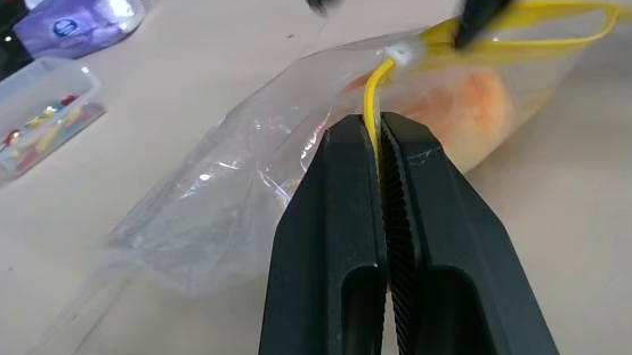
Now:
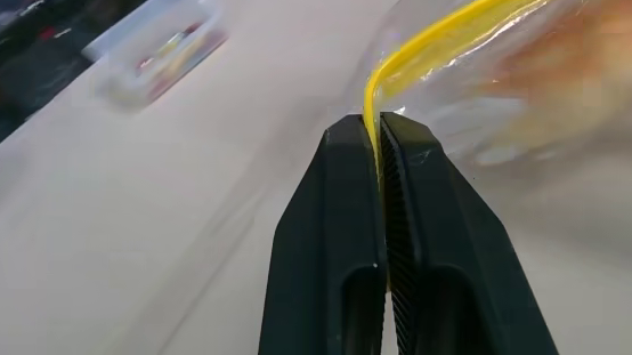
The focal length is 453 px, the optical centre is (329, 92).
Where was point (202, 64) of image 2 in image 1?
[76, 138]
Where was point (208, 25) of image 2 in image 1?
[86, 97]
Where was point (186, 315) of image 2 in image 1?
out of view
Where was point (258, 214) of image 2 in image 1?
[113, 299]
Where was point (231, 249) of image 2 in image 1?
[79, 339]
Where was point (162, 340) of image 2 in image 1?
out of view
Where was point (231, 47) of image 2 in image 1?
[108, 120]
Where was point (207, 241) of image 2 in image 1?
[55, 332]
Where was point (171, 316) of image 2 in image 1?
out of view
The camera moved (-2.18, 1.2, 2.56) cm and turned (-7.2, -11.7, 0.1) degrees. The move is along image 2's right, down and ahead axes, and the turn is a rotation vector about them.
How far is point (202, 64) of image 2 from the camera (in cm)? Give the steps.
In image 1: (76, 138)
Lens distortion: small
Without the rotation = (76, 138) rotated by (7.2, 11.7, -0.1) degrees = (187, 80)
Parallax in y = 80 - 64 = 16 px
Pixels from centre = 80 - 92 = -12 px
Depth = (focal length × move down - pixels from centre × move ahead) / parallax = (453 × 1.2 - (-12) × 2.56) / 16 = (543.6 - (-30.72)) / 16 = 574.32 / 16 = 35.9 cm
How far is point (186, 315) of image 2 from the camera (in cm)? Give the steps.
In image 1: out of view, so can't triangulate
Estimated depth ≈ 17.5 cm
